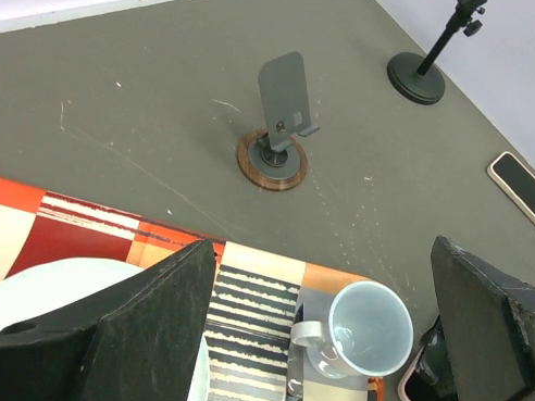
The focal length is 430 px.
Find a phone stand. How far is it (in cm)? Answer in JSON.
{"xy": [273, 164], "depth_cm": 54.2}
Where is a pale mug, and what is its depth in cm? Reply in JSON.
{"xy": [364, 336], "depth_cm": 44.0}
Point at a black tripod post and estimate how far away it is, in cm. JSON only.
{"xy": [415, 77], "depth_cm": 74.2}
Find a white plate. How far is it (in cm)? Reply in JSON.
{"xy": [46, 287], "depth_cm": 36.1}
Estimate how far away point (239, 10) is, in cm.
68.2
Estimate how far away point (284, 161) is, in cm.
55.2
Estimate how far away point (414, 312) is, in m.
0.526
